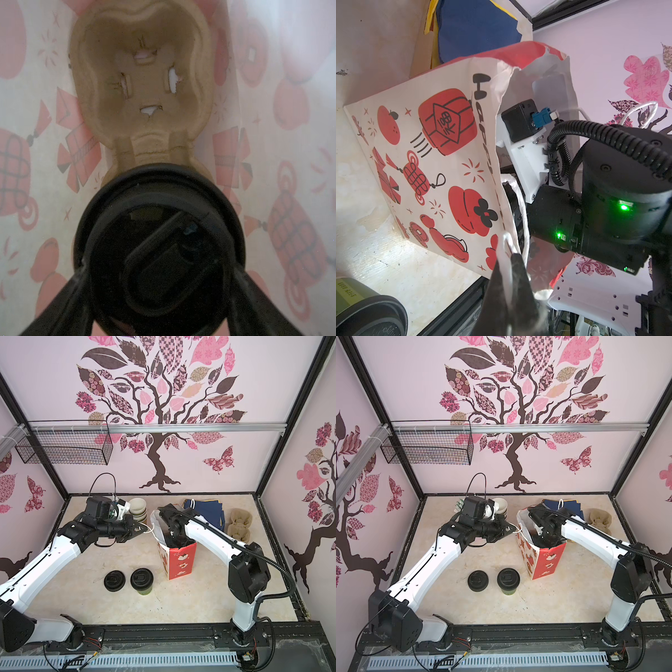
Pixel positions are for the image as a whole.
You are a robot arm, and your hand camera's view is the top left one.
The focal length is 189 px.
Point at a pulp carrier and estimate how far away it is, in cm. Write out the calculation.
Pixel: (102, 87)
Endpoints: (77, 94), (213, 87)
Size in the image = sqrt((213 - 77)**2 + (94 - 87)**2) = 136 px
True size ~ 10.7 cm
Distance from the camera = focal length * true size / size in the image = 189 * 10.7 / 136 = 14.9 cm
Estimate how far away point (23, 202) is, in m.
0.097
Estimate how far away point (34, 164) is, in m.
0.106
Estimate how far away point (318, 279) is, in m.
0.076
